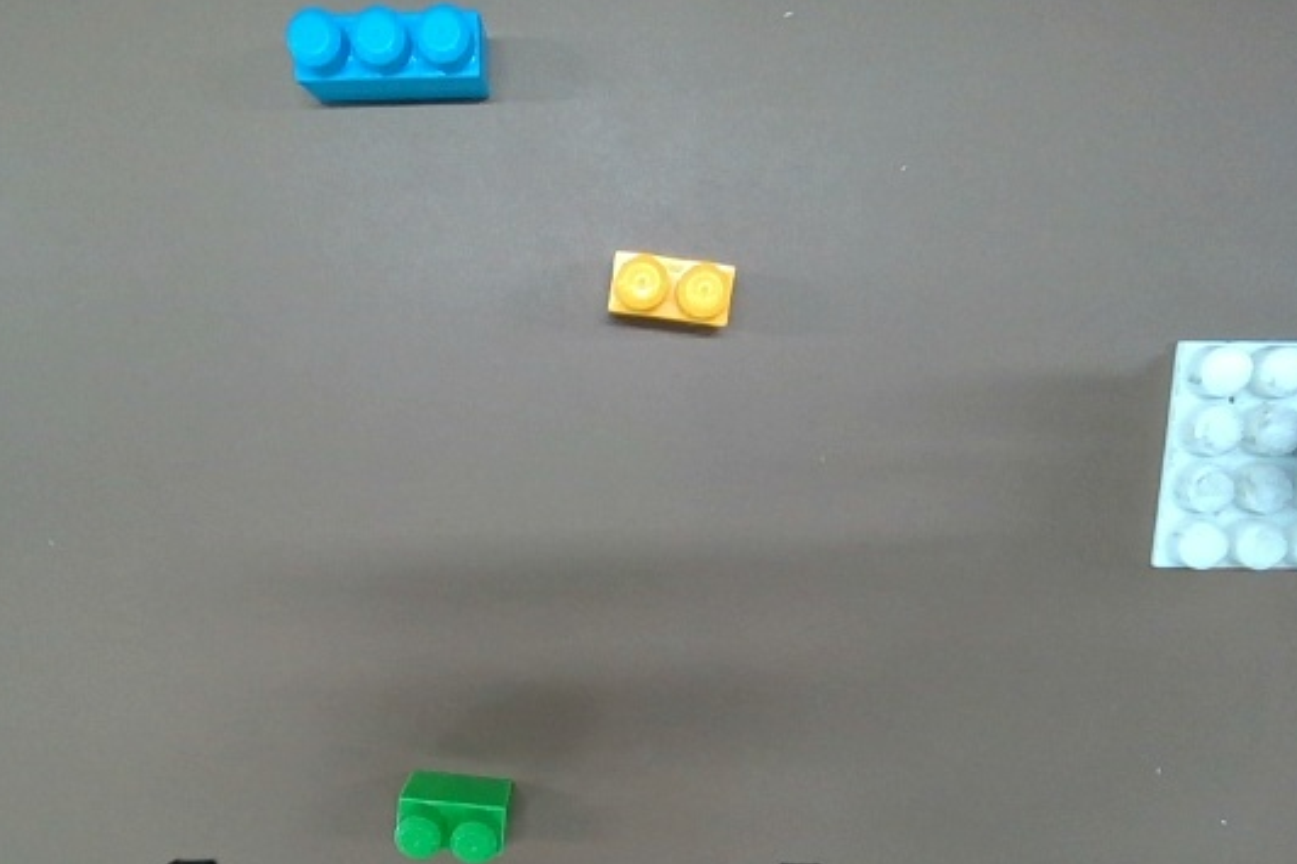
From the lens, the yellow block is about 0.481 meters away.
For the green two-stud brick located at (453, 816), the width is 0.063 meters.
Between the longer blue three-stud brick located at (388, 49) and the green two-stud brick located at (453, 816), the object deeper in the scene is the green two-stud brick.
